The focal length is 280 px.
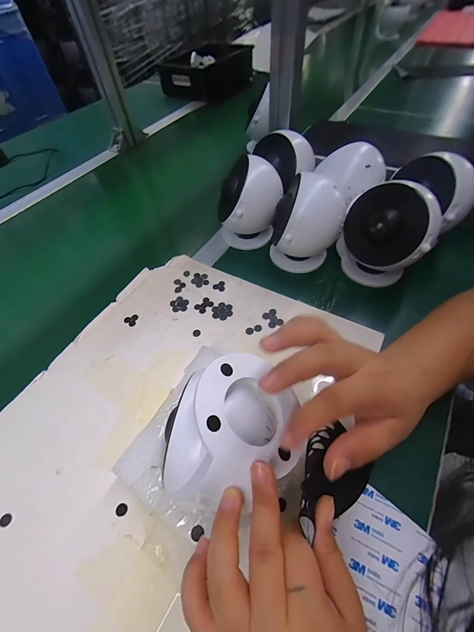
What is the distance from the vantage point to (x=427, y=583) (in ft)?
0.727

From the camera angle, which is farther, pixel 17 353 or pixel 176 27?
pixel 176 27

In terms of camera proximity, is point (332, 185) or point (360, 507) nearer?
point (360, 507)

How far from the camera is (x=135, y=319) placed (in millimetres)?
390

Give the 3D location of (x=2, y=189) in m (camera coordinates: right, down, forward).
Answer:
(-0.552, -0.299, 0.666)

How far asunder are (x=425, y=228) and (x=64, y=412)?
1.511 ft

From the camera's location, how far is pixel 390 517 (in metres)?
0.244

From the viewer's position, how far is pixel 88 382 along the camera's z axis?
1.100 feet

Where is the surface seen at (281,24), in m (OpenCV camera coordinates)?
(0.064, -0.419, 0.406)

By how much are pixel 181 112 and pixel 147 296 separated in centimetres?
79.2

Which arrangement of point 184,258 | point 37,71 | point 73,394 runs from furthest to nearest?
point 37,71 → point 184,258 → point 73,394

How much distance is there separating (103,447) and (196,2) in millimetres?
1970

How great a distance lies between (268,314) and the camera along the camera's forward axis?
0.380 m

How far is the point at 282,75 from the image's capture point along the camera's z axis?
0.448 metres

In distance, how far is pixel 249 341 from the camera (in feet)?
1.177

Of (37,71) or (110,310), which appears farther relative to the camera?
(37,71)

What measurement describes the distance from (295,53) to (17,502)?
0.675 metres

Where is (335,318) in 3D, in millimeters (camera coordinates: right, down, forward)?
(131, 3, 373)

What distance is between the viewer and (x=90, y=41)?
58.5 cm

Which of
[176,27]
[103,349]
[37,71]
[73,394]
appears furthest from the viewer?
[176,27]

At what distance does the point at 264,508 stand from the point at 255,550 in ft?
0.061

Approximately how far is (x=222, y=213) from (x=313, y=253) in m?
0.154

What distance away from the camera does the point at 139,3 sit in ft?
3.734
